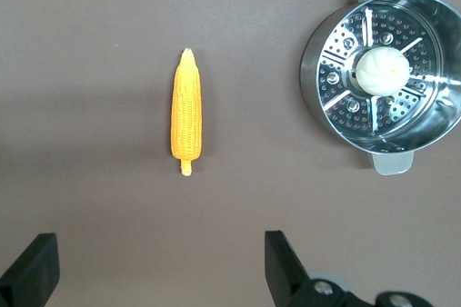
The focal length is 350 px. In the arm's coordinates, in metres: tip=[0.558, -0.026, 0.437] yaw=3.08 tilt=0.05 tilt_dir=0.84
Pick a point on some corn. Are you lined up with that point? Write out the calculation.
Corn: at (186, 114)
Going straight down, the gripper lands at: (184, 109)
Error right in the picture: about 0.003 m
Error up in the picture: about -0.008 m
Picture right, in the arm's axes = (cos(yaw), sin(yaw)) = (cos(3.08), sin(3.08)) = (-0.998, 0.062)
Picture up, in the arm's axes = (-sin(yaw), cos(yaw)) = (-0.062, -0.998)
Move = error right * picture right + error up * picture up = 0.003 * (-0.998, 0.062) + (-0.008) * (-0.062, -0.998) = (-0.002, 0.008) m
Target = tip + move = (0.558, -0.026) + (-0.002, 0.008) = (0.556, -0.018) m
Length of the move = sqrt((-0.002)^2 + 0.008^2) = 0.008 m
Lined up (within 0.02 m)? 0.008 < 0.02, so yes
